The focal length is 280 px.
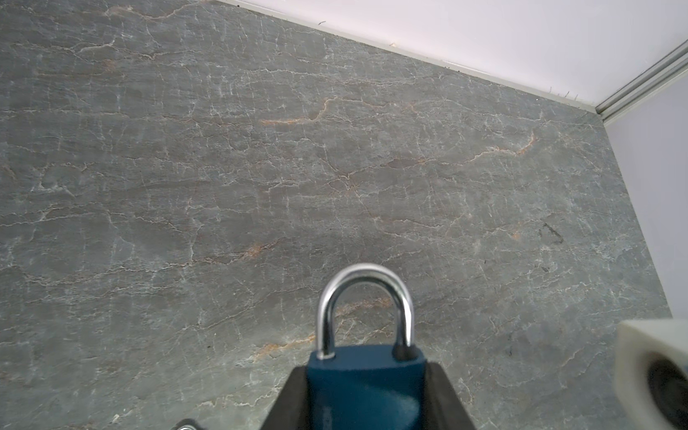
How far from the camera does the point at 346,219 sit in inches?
14.39

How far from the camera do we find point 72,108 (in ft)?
1.114

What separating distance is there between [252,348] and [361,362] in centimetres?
24.2

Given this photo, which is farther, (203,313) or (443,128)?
(443,128)

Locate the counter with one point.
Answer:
(258,172)

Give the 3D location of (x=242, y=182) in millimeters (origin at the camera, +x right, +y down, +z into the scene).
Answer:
(-122, -36, 352)

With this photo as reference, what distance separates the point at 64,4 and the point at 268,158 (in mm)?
313

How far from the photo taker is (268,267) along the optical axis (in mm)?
323

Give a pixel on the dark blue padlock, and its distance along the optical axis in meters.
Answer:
[364,413], 0.079 meters

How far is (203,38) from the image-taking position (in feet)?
1.368

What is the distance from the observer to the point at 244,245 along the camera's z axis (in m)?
0.326

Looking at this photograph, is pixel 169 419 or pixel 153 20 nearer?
pixel 169 419

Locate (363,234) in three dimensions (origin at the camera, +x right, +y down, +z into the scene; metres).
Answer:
(0.027, 0.024, 0.363)

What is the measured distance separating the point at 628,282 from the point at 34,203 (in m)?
0.809

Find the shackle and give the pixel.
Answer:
(366, 307)

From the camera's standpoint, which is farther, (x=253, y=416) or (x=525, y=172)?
(x=525, y=172)

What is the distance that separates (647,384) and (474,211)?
353mm

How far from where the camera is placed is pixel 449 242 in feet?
1.275

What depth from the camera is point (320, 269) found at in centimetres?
33.4

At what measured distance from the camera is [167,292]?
0.293 m
